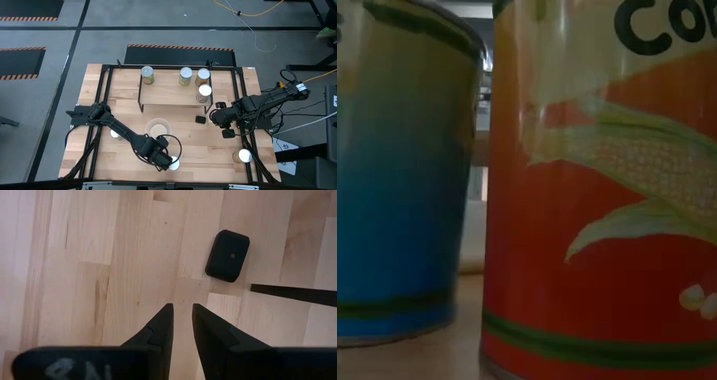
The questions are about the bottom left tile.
How far left or right of the fingertips is the small black block at (226, 255)? Use metres. -> 0.06 m to the right.
What forward advance puts the fingertips level with the small black block at (226, 255)? Use metres. -> ~0.12 m.
